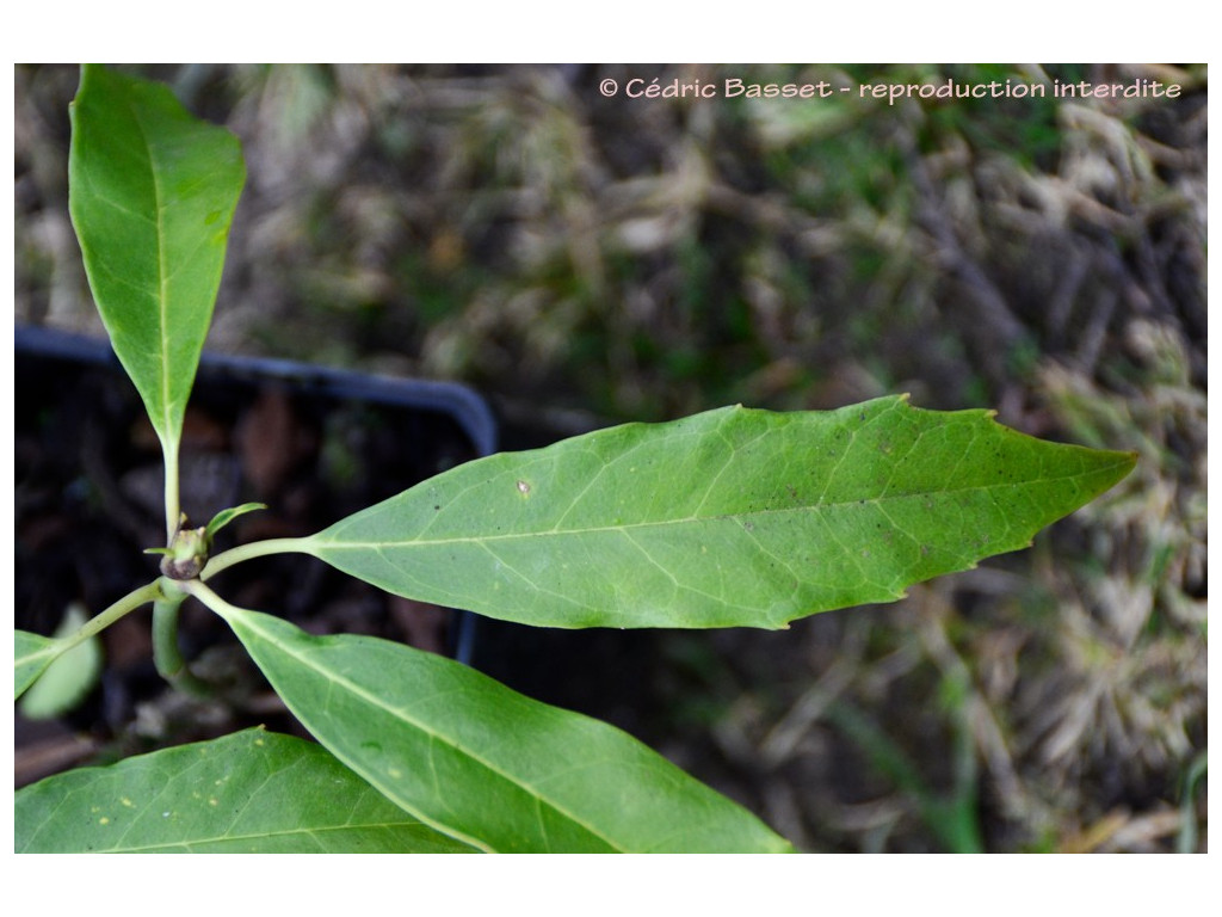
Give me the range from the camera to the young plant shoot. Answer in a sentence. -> The young plant shoot sits 8.7 in from the camera.
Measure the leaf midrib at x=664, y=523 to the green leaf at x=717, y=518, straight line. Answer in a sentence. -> As the crow flies, the leaf midrib at x=664, y=523 to the green leaf at x=717, y=518 is 0.3 in.
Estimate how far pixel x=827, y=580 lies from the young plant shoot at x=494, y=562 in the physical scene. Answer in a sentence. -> The actual distance between the young plant shoot at x=494, y=562 and pixel x=827, y=580 is close to 1.9 in.
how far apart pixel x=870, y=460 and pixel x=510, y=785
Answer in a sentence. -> The straight-line distance between pixel x=870, y=460 and pixel x=510, y=785 is 2.7 in.
